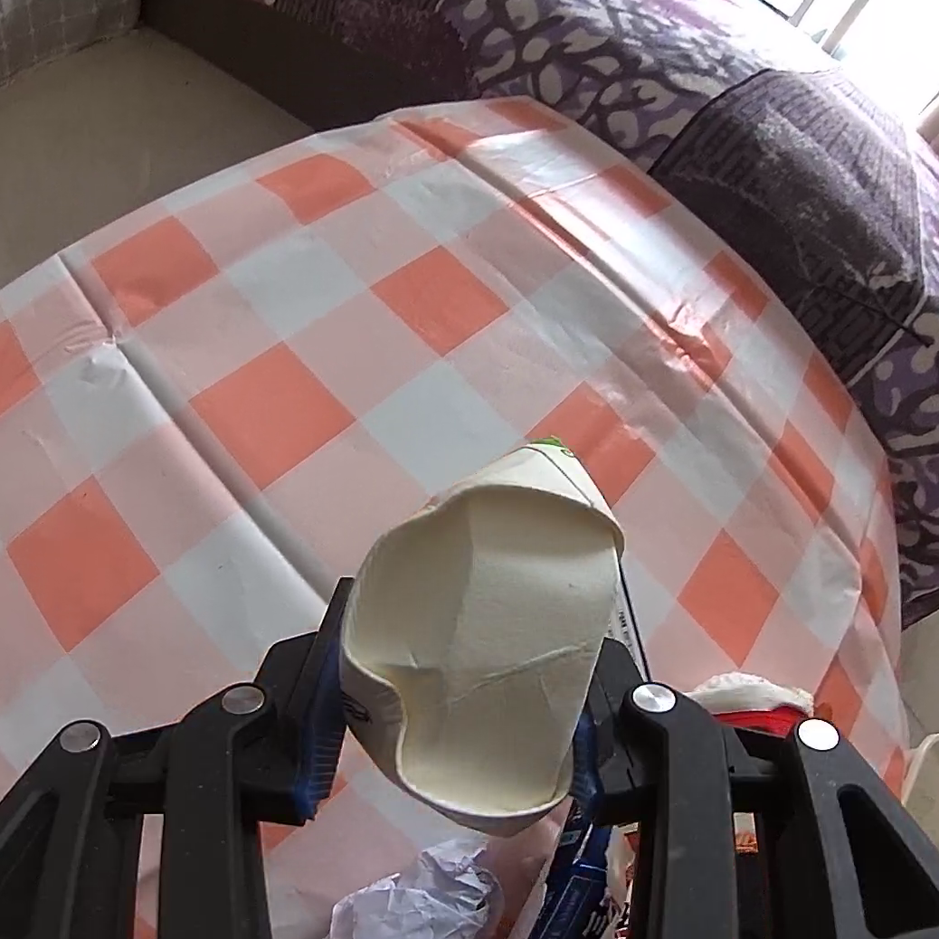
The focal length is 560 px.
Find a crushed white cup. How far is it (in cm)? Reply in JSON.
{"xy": [492, 656], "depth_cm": 7.7}
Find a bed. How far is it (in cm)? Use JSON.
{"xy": [641, 68], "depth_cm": 39.1}
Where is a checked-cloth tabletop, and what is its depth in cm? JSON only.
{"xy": [279, 366], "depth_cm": 25.3}
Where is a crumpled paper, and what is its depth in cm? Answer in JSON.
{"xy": [411, 936], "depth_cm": 13.2}
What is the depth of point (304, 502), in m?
0.231
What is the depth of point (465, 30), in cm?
44.8
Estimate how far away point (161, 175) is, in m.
0.636
